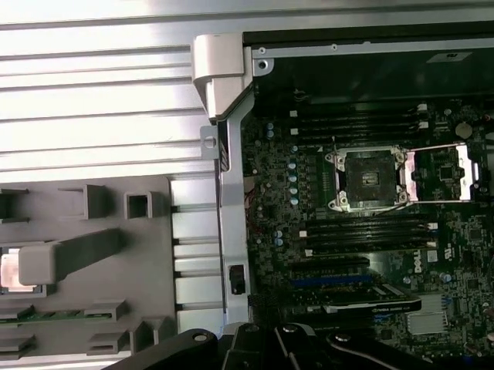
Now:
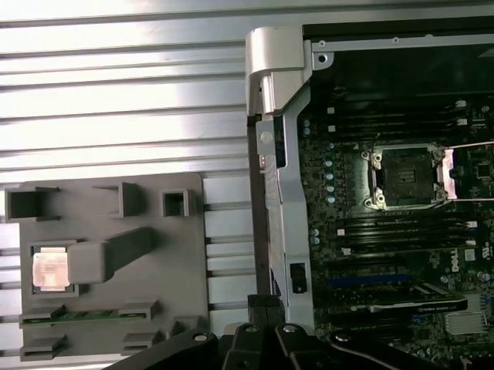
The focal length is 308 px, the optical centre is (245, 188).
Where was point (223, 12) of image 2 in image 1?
[191, 16]
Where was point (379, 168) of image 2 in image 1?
[342, 170]
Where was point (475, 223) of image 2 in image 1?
[435, 224]
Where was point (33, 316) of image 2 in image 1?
[0, 316]
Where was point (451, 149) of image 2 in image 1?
[412, 151]
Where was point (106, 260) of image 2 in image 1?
[57, 262]
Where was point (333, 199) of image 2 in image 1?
[297, 201]
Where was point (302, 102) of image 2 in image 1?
[246, 108]
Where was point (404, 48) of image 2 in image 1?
[343, 55]
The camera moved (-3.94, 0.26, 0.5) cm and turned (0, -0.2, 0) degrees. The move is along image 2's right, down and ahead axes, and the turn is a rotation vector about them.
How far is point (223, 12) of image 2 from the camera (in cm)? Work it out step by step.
In image 1: (191, 16)
Lens distortion: small
Corrected for the turn = (191, 16) rotated by (0, 0.2, 0) degrees = (192, 16)
Shift in x = 192 - 223 = -31 px
Pixels from centre = 192 - 245 = -53 px
Depth = (focal length · move right - pixels from centre · move ahead) / shift = (308 · (-3.94) - (-53) · 0.5) / (-31) = (-1213.52 - (-26.5)) / (-31) = -1187.02 / (-31) = 38.3 cm
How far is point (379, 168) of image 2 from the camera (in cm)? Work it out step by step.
In image 1: (342, 170)
Lens distortion: small
Corrected for the turn = (342, 170) rotated by (0, 0.2, 0) degrees = (343, 170)
Shift in x = 343 - 379 = -36 px
Pixels from centre = 343 - 245 = 98 px
Depth = (focal length · move right - pixels from centre · move ahead) / shift = (308 · (-3.94) - 98 · 0.5) / (-36) = (-1213.52 - 49) / (-36) = -1262.52 / (-36) = 35.1 cm
